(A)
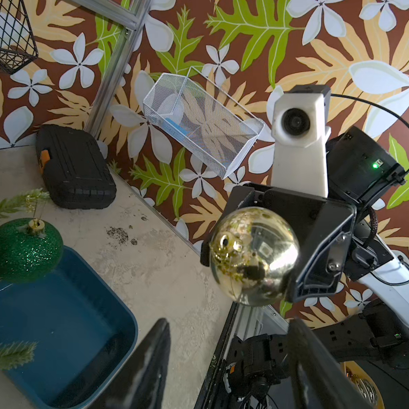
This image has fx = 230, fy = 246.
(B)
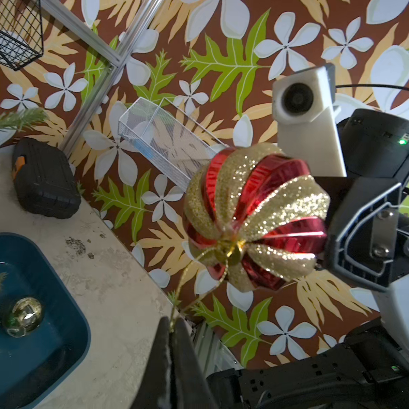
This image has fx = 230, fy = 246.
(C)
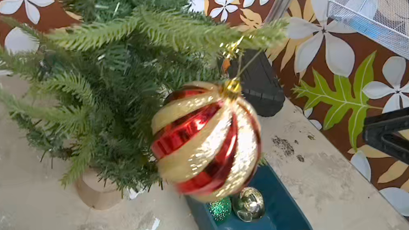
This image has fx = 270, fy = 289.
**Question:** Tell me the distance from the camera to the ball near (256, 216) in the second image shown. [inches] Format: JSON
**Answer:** {"result_in": 3.8}

